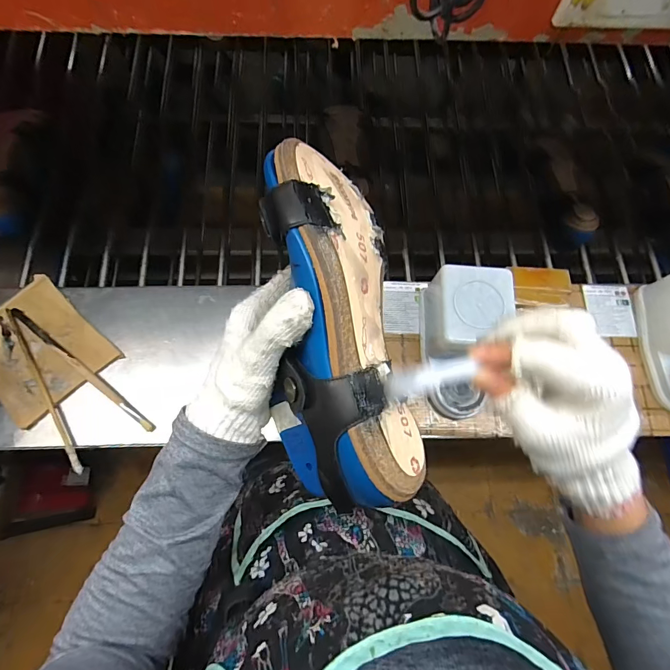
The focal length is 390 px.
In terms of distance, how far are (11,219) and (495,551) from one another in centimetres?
150.7

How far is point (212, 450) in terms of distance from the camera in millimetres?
267

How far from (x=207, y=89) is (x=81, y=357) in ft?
2.796

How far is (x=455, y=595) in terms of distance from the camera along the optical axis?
0.178 m

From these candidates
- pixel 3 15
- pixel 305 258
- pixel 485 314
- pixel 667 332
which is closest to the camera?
pixel 305 258

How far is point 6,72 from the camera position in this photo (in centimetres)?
80.7

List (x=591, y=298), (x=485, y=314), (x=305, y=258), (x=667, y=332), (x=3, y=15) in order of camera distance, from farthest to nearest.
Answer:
(x=591, y=298) > (x=667, y=332) > (x=485, y=314) > (x=3, y=15) > (x=305, y=258)

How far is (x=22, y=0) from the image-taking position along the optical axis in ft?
0.843

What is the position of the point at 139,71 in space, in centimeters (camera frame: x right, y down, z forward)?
(-56.6, -76.1, 114.0)

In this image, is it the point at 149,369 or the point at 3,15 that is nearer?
the point at 3,15

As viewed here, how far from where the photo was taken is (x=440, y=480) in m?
1.342

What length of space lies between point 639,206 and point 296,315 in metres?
0.846

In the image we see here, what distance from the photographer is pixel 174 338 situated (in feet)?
1.926

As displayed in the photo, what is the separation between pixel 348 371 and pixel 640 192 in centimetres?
83.6

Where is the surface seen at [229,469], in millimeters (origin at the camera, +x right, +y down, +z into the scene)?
(-75, 96, 283)

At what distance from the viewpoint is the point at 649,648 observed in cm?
27.3

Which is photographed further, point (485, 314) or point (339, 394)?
point (485, 314)

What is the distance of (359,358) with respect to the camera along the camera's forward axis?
23.6 cm

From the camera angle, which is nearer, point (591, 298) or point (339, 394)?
point (339, 394)

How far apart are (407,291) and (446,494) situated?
38.31 inches

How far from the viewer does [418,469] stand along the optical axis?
24.4 centimetres

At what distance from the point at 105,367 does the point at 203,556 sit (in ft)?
1.219

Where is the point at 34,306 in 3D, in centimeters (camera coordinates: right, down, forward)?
(-44.8, -4.3, 58.7)
